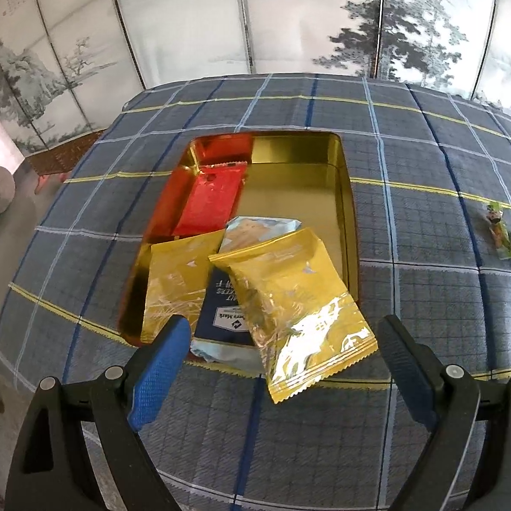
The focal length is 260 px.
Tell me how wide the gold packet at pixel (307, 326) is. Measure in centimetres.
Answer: 6.1cm.
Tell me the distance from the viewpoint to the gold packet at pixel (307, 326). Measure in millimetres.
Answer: 132mm.
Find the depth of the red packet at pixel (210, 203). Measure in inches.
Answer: 10.5in.
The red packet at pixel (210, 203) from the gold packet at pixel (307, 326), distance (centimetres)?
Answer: 18.4cm.
